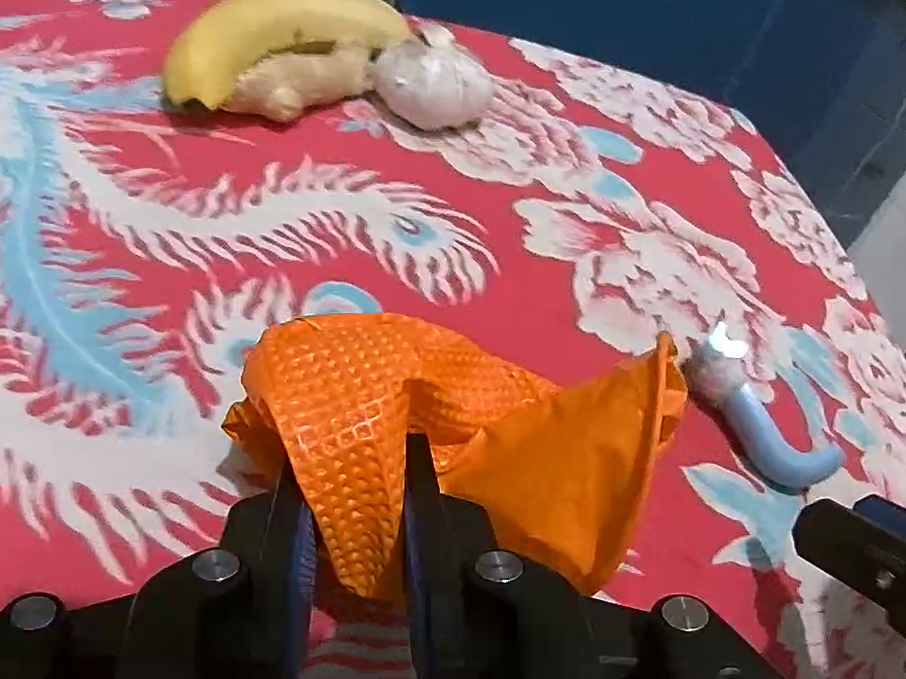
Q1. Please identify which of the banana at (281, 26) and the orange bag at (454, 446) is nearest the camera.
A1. orange bag

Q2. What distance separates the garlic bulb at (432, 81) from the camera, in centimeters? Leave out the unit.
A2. 24.6

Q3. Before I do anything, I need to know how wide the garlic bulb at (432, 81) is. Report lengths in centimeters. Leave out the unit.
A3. 4.9

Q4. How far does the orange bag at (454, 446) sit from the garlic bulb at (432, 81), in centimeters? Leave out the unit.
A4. 17.6

